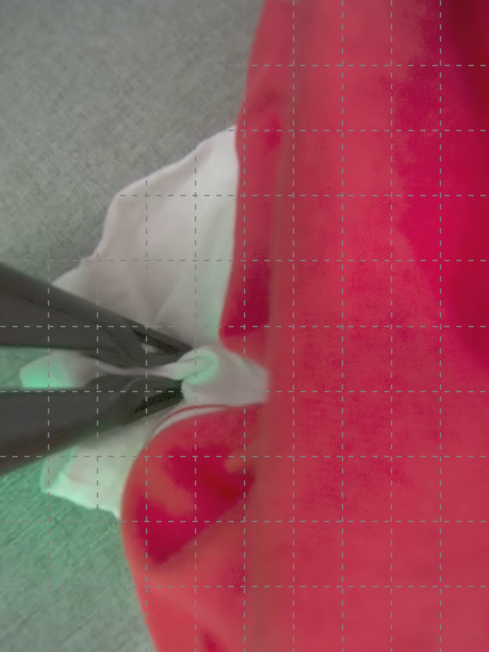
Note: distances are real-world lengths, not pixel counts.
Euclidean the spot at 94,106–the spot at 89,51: 1.7 cm.
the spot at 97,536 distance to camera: 9.0 cm.
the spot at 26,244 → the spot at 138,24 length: 7.1 cm.
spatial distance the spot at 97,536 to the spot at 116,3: 15.5 cm.
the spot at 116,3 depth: 10.4 cm.
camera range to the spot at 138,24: 10.3 cm.
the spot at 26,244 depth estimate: 9.9 cm.
